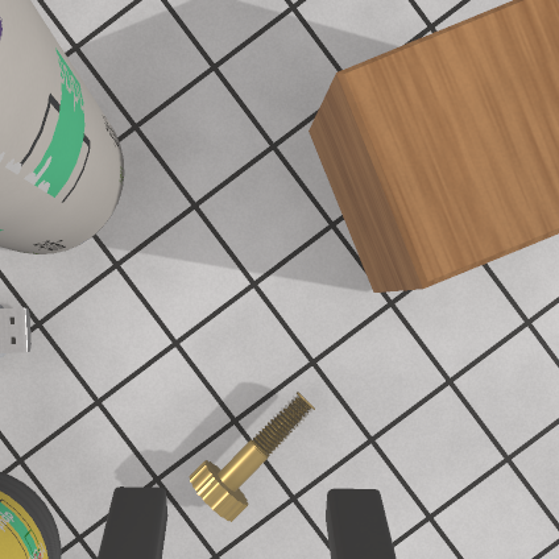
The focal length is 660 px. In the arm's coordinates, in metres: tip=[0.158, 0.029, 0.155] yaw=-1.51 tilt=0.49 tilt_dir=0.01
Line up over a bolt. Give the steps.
Bolt: pixel (245, 463)
Going straight down, the gripper lands at: (237, 412)
Gap right in the picture ≈ 0.002 m
Gap up in the picture ≈ -0.013 m
Picture right, in the arm's axes = (cos(yaw), sin(yaw)) = (cos(-1.51), sin(-1.51)) = (0.061, -0.998)
Picture up, in the arm's axes = (-sin(yaw), cos(yaw)) = (0.998, 0.061)
Move = gap right × picture right + gap up × picture up = 0.002 × (0.061, -0.998) + (-0.013) × (0.998, 0.061) = (-0.013, -0.003) m
New position = tip + move = (0.158, 0.029) + (-0.013, -0.003) = (0.145, 0.026) m
Length of the move = √((-0.013)² + (-0.003)²) = 0.013 m
Lined up before the move (within 0.02 m)? 0.013 < 0.02, so yes
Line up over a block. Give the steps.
Block: pixel (468, 147)
Going straight down, the gripper lands at: (237, 412)
Gap right in the picture ≈ 0.054 m
Gap up in the picture ≈ 0.073 m
Picture right, in the arm's axes = (cos(yaw), sin(yaw)) = (cos(-1.51), sin(-1.51)) = (0.061, -0.998)
Picture up, in the arm's axes = (-sin(yaw), cos(yaw)) = (0.998, 0.061)
Move = gap right × picture right + gap up × picture up = 0.054 × (0.061, -0.998) + 0.073 × (0.998, 0.061) = (0.076, -0.049) m
New position = tip + move = (0.158, 0.029) + (0.076, -0.049) = (0.234, -0.020) m
Length of the move = √(0.076² + (-0.049)²) = 0.090 m
Lined up before the move (within 0.02 m)? 0.090 ≥ 0.02, so no
